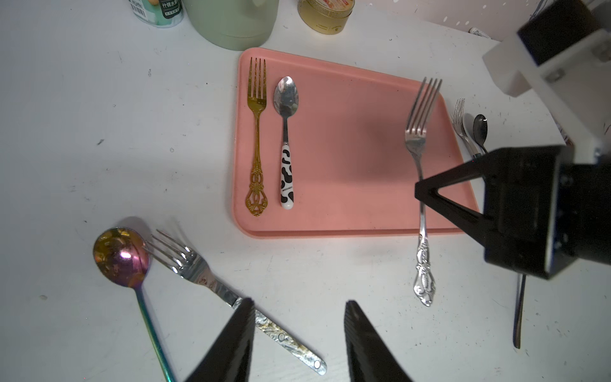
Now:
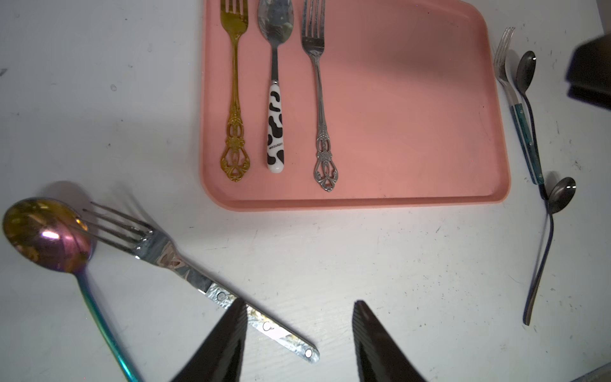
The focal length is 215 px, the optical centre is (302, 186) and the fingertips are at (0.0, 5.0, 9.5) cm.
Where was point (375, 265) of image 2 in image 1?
[371, 286]
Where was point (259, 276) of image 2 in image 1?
[274, 294]
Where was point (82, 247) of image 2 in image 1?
[144, 266]
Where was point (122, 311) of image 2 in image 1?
[166, 321]
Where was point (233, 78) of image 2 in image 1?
[255, 141]
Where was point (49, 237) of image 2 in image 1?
[124, 257]
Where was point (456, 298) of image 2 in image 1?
[446, 320]
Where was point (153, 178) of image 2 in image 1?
[196, 214]
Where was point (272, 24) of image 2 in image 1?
[283, 104]
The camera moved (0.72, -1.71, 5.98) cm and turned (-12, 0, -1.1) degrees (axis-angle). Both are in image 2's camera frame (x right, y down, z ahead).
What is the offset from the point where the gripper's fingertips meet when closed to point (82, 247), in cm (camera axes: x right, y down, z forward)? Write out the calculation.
Same point in image 1: (144, 266)
Lens distortion: small
Without the rotation = (144, 266) rotated by (12, 0, 1.1) degrees = (151, 215)
Disparity in x = 151 - 82 = 69 px
Pixels from centre = 151 - 302 = -151 px
Depth = (focal length * move right - pixels from centre * move ahead) / disparity = (215 * 0.72 - (-151) * 5.98) / 69 = (154.8 - (-902.98)) / 69 = 1057.78 / 69 = 15.3 cm
Right of the camera: about -15.7 cm
Down from the camera: about 4.1 cm
From the fingertips = (right, down, depth) - fingertips = (-15.7, 4.1, 15.3) - (0.0, 5.0, 9.5) = (-15.7, -0.9, 5.8) cm
Between the fingers? no
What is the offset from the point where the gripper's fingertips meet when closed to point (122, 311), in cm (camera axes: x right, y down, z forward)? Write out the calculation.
Same point in image 1: (166, 321)
Lens distortion: small
Without the rotation = (166, 321) rotated by (12, 0, 1.1) degrees = (177, 263)
Disparity in x = 177 - 122 = 55 px
Pixels from centre = 177 - 302 = -125 px
Depth = (focal length * move right - pixels from centre * move ahead) / disparity = (215 * 0.72 - (-125) * 5.98) / 55 = (154.8 - (-747.5)) / 55 = 902.3 / 55 = 16.4 cm
Right of the camera: about -13.8 cm
Down from the camera: about 8.9 cm
From the fingertips = (right, down, depth) - fingertips = (-13.8, 8.9, 16.4) - (0.0, 5.0, 9.5) = (-13.8, 3.9, 6.9) cm
Between the fingers? no
